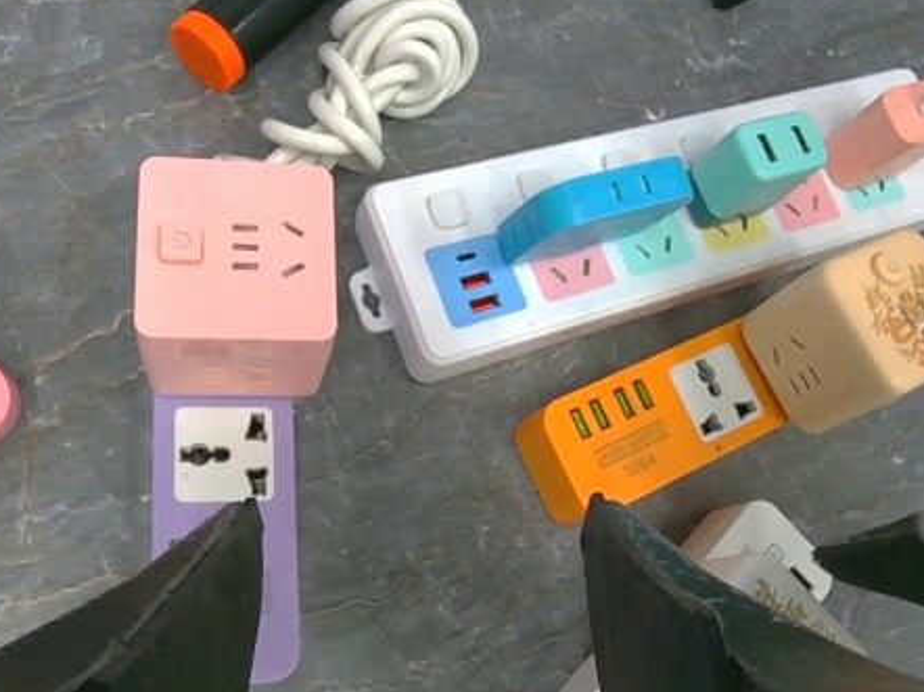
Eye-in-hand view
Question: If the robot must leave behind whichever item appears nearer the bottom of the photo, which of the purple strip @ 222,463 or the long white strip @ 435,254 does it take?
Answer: The long white strip.

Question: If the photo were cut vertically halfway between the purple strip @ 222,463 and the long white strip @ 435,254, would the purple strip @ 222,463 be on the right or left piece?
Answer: Left.

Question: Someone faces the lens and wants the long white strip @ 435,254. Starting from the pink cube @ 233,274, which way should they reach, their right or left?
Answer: Left.

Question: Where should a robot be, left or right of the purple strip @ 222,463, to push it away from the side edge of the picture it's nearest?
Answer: Left.

